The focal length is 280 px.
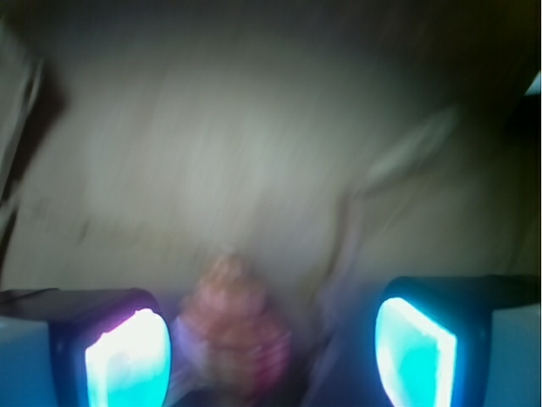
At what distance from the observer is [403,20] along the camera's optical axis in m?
0.108

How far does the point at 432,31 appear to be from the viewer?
10.8 centimetres

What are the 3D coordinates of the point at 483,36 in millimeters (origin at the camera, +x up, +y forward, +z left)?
(75, 109, -99)

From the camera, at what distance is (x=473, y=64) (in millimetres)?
107

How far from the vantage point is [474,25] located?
109 millimetres

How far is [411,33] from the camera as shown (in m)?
0.108

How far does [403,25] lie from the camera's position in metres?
0.108

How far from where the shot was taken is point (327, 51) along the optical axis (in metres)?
0.107

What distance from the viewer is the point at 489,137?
0.340 ft

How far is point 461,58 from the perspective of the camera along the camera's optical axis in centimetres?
10.7
